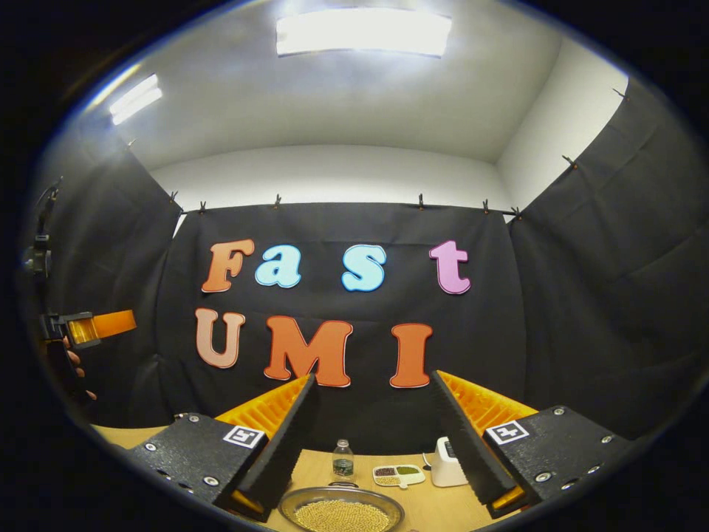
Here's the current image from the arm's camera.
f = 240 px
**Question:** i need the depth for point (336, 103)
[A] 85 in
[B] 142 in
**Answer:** [A] 85 in

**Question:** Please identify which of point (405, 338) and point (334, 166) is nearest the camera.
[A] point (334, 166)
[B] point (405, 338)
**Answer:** [B] point (405, 338)

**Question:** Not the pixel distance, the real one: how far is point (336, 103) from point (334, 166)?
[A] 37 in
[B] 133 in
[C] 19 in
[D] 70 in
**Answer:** [A] 37 in

